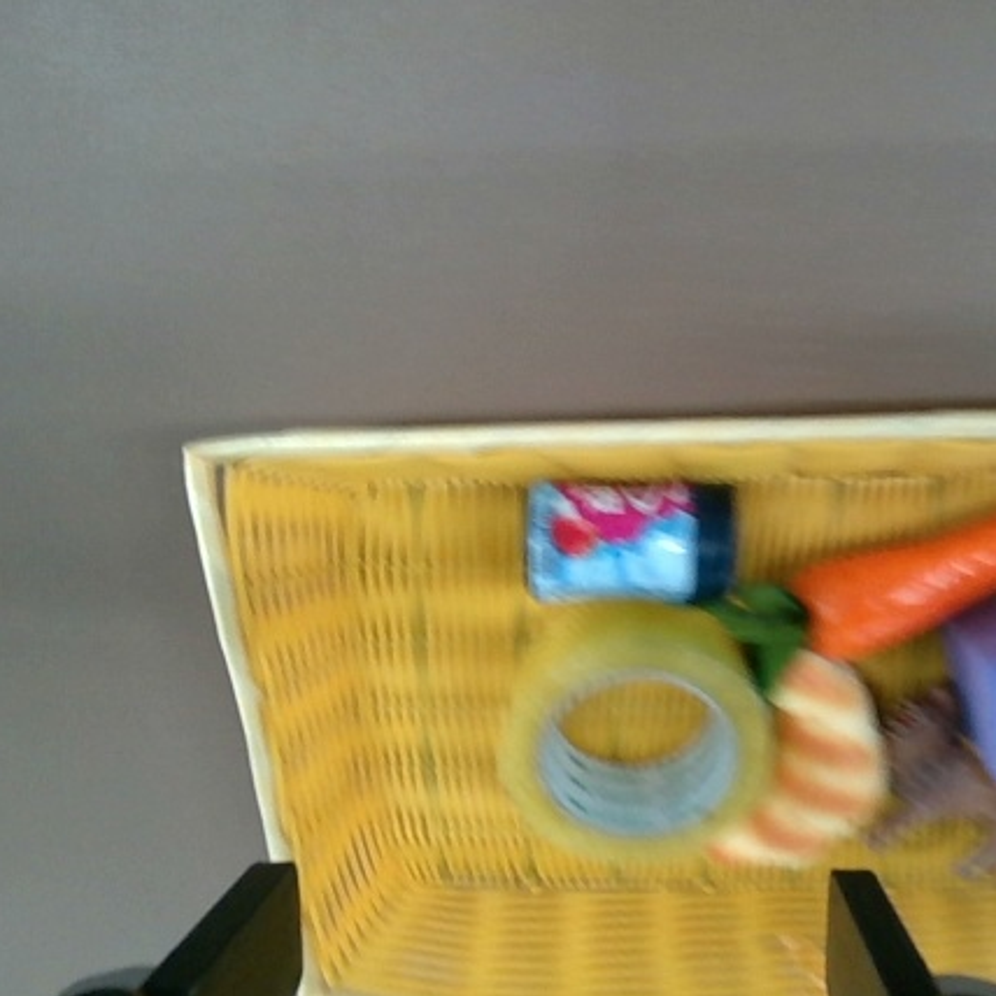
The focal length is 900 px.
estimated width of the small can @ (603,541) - 4.2 cm
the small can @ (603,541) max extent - 7.7 cm
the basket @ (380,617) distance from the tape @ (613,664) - 11.4 cm
